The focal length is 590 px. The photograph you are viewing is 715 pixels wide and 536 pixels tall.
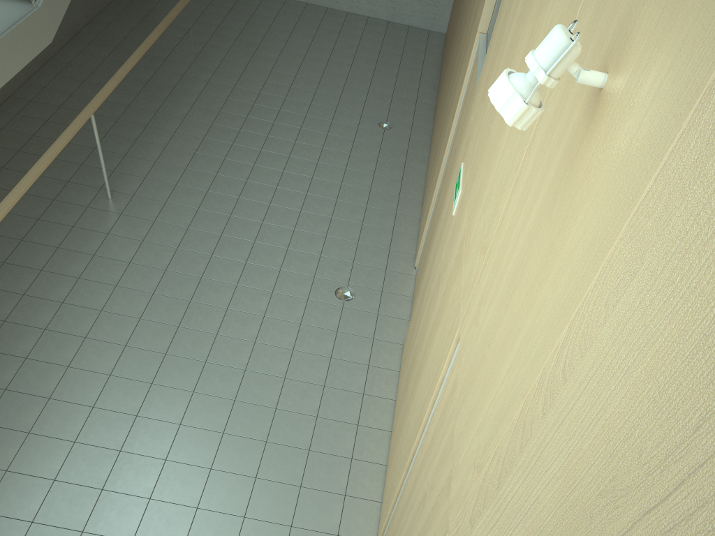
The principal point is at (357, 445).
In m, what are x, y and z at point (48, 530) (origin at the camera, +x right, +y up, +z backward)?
(-1.96, -0.54, -3.77)

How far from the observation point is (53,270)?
5104 millimetres

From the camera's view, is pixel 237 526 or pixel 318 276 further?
pixel 318 276

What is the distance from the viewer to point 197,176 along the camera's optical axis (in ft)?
20.3

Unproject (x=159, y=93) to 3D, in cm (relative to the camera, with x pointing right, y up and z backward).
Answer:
(-235, 418, -704)

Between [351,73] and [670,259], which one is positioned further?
[351,73]

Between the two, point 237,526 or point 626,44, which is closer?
point 626,44

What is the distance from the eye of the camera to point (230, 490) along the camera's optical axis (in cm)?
412

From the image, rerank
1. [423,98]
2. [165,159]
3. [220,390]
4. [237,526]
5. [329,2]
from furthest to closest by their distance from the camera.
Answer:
[329,2], [423,98], [165,159], [220,390], [237,526]

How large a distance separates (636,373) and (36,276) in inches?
213

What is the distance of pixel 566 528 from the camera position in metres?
0.95

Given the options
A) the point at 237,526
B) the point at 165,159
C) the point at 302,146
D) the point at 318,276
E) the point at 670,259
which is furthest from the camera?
the point at 302,146

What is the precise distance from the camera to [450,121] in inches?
194

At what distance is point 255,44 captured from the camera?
8.13 meters

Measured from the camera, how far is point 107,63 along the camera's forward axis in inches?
286

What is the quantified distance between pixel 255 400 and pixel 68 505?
4.95 ft

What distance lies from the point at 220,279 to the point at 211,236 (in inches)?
24.1

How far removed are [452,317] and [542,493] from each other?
1676 millimetres

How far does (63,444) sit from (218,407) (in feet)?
3.61

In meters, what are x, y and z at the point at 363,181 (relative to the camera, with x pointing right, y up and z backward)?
(0.07, 2.93, -6.57)

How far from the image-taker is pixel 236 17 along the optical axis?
28.0 ft

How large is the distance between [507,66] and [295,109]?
18.3ft

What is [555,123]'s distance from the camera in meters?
1.53
